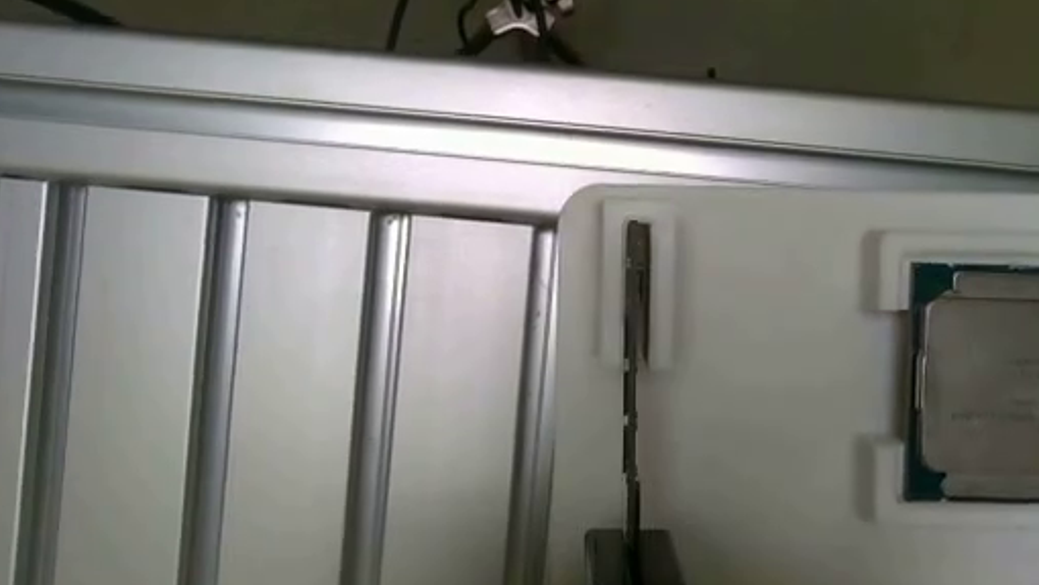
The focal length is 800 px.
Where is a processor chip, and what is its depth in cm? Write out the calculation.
Position in the image: (1013, 345)
Edge pixels: (1008, 500), (1015, 268)
Apparent span = sqrt((1015 - 1008)^2 + (500 - 268)^2) = 232 px
True span: about 5.0 cm
Depth = focal length * true span / apparent span = 800 * 5.0 / 232 = 17.2 cm
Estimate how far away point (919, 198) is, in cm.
18.2
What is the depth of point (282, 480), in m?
0.19
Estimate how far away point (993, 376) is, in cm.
16.9
